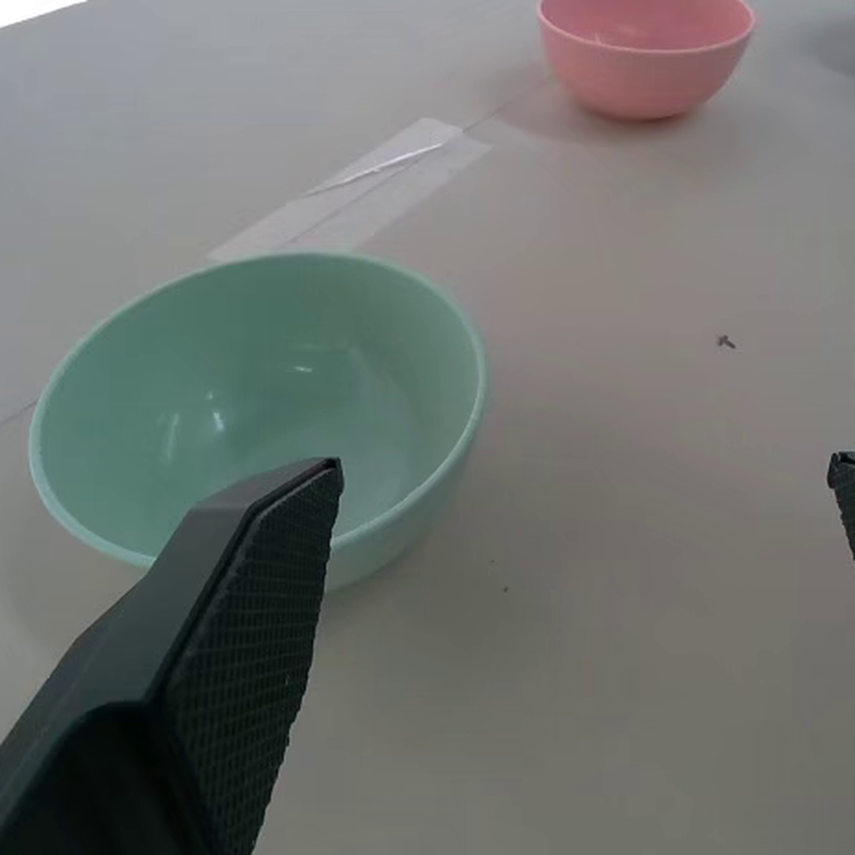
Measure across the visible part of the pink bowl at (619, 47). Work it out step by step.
Real size ≈ 10.9 cm
Opposite edges: (546, 47), (745, 47)
Size in pixels = 745 - 546 = 199 px
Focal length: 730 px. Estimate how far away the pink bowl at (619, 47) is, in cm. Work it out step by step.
Depth = focal length * real size / size in pixels = 730 * 10.9 / 199 = 40.0 cm
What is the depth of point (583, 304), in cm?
32.8
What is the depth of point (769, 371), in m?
0.30
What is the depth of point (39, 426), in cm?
20.0
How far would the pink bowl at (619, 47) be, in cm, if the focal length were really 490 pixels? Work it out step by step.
Depth = focal length * real size / size in pixels = 490 * 10.9 / 199 = 26.8 cm
